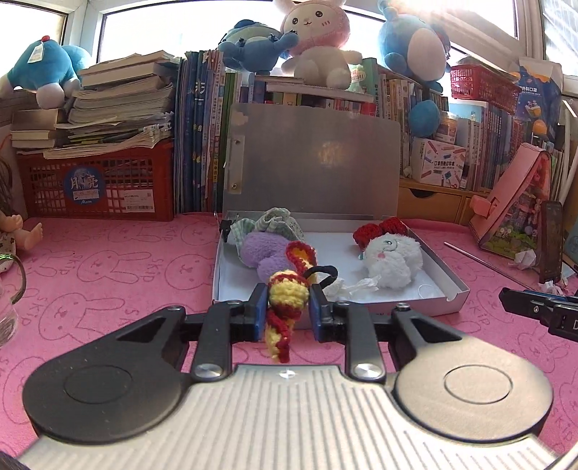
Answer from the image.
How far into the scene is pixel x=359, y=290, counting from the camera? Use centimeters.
27.8 cm.
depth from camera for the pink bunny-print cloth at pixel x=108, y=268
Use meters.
0.297 m.
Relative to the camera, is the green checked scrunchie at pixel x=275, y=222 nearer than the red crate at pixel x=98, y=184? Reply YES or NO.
YES.
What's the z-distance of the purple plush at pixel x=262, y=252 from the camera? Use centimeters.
30.6 cm.
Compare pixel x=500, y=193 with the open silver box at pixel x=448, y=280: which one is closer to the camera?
The open silver box at pixel x=448, y=280.
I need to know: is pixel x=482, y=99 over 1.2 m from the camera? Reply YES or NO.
NO.
